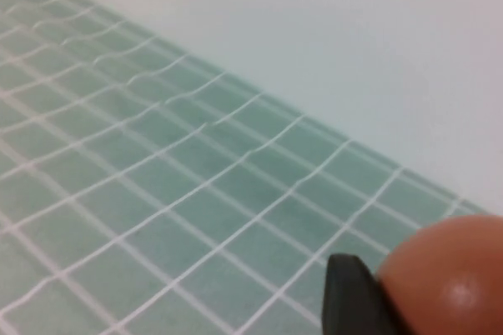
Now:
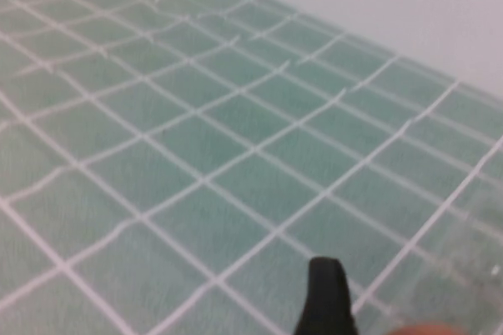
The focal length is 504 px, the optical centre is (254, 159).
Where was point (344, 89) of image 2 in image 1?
[300, 178]
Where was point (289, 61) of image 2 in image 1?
[250, 149]
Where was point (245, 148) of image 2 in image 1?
[209, 248]
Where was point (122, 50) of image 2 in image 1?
[98, 143]
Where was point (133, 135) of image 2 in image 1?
[109, 239]
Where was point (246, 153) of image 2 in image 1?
[210, 253]
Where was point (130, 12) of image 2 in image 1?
[105, 98]
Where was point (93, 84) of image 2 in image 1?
[72, 184]
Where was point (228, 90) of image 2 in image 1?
[195, 184]
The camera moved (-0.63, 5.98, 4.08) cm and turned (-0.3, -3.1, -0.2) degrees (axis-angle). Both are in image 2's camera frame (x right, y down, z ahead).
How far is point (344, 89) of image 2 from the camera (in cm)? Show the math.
Same point in image 1: (300, 178)
Lens distortion: small
With the camera's turn undone = (300, 178) rotated by (0.3, 3.1, 0.2) degrees = (328, 176)
Disparity in y = 176 − 89 = 87 px
Pixels from centre = 176 − 159 = 17 px
Depth = (focal length × move down − pixels from centre × move ahead) / disparity = (504 × 5.98 − 17 × 4.08) / 87 = (3013.92 − 69.36) / 87 = 2944.56 / 87 = 33.8 cm
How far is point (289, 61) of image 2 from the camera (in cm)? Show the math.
Same point in image 1: (250, 149)
Lens distortion: small
With the camera's turn undone = (250, 149) rotated by (0.3, 3.1, 0.2) degrees = (277, 146)
Disparity in y = 146 − 61 = 85 px
Pixels from centre = 146 − 159 = -13 px
Depth = (focal length × move down − pixels from centre × move ahead) / disparity = (504 × 5.98 − (-13) × 4.08) / 85 = (3013.92 − (-53.04)) / 85 = 3066.96 / 85 = 36.1 cm
